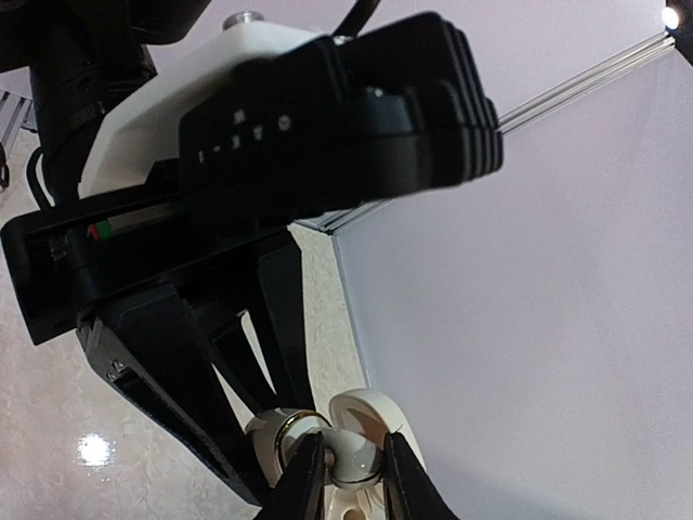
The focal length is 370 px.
* **camera range to the surface at (367, 495) (inches):** 4
* **depth of the case at (272, 432) (inches):** 4
* **lens-to-surface at (447, 218) distance (inches):** 30
* **depth reading for the surface at (240, 343) (inches):** 5
* **camera depth of the surface at (208, 61) (inches):** 2
